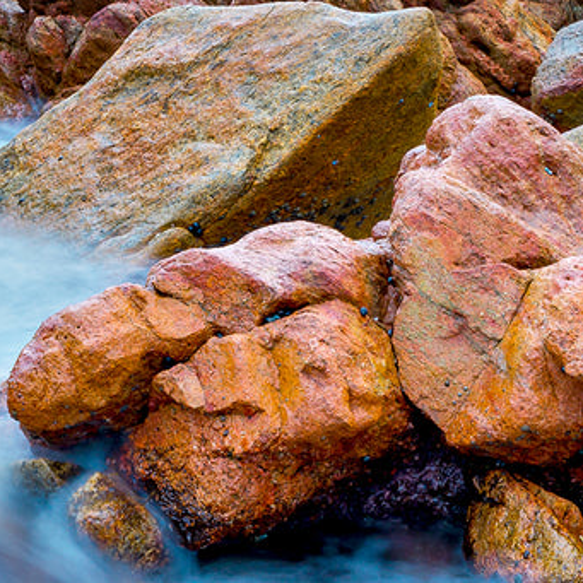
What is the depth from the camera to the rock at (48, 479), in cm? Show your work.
Opposite edges: (15, 465), (76, 477)
Real size parallel to the image plane ≈ 31.5 cm
Size in pixels = sqrt((76 - 15)^2 + (477 - 465)^2) = 62 px
Focal length ≈ 970 px
Depth = focal length * real size / size in pixels = 970 * 31.5 / 62 = 492.8 cm
